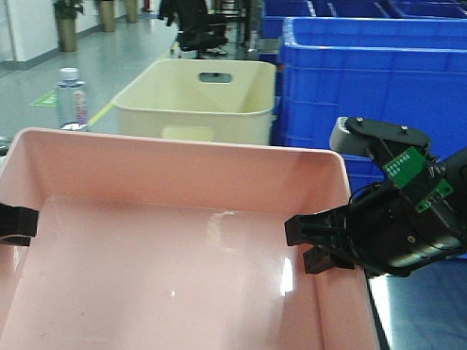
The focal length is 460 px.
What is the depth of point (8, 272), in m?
0.435
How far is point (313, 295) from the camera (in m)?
0.469
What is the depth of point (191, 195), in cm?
51.8
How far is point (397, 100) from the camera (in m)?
0.660
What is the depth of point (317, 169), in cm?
47.9
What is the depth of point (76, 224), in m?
0.503
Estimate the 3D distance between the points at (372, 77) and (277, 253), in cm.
31.6
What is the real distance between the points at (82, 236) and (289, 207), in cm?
22.9
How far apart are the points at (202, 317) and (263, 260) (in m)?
0.092
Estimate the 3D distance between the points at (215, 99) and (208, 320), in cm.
66.9
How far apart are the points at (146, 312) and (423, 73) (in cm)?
49.2
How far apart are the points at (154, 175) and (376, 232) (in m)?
0.237
